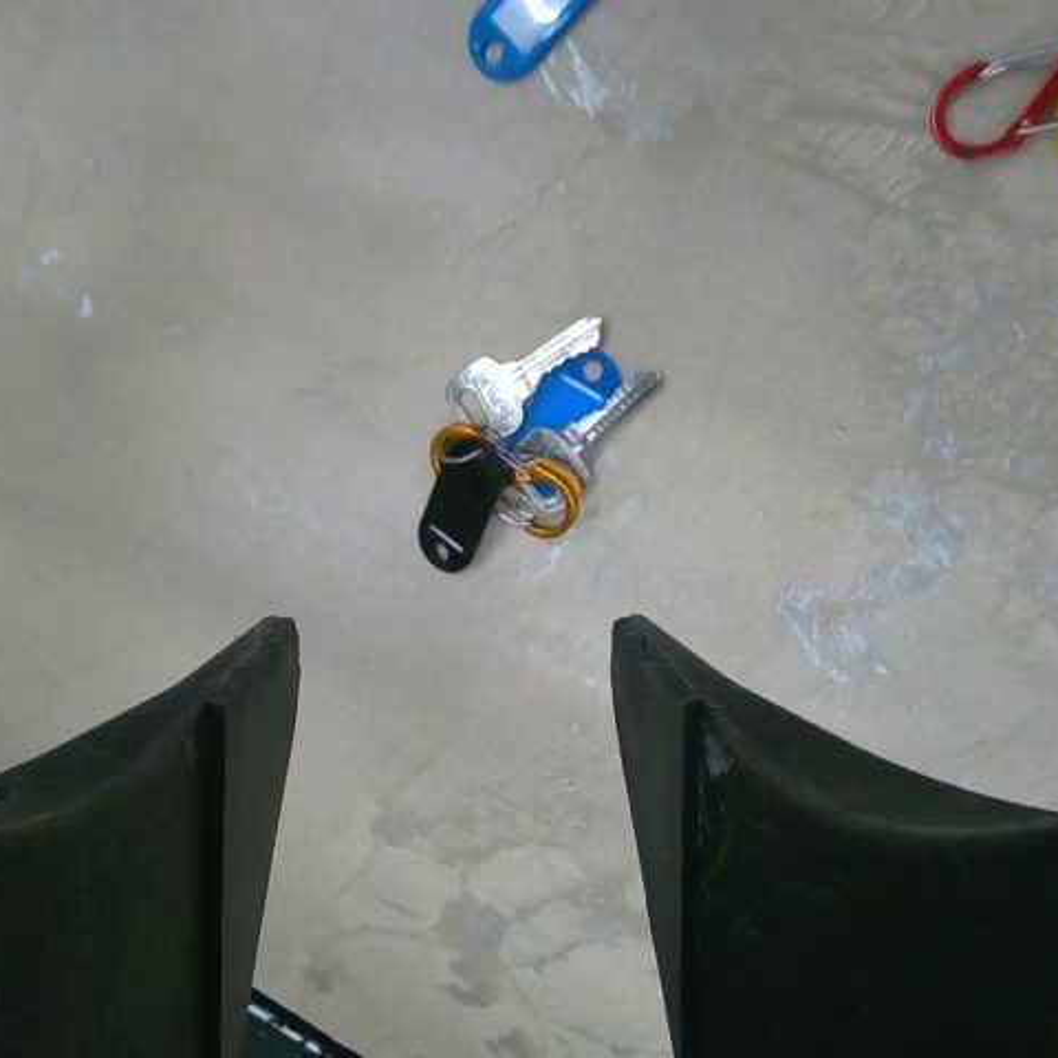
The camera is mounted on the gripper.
**If a gradient fades the image to black at its bottom edge, which of the blue tag at [530, 34] or the black tag at [472, 479] would be dimmed more?**
the black tag

**Viewed upside down, would the blue-tagged key at [580, 386] look higher in the photo than the blue tag at [530, 34]?**
yes

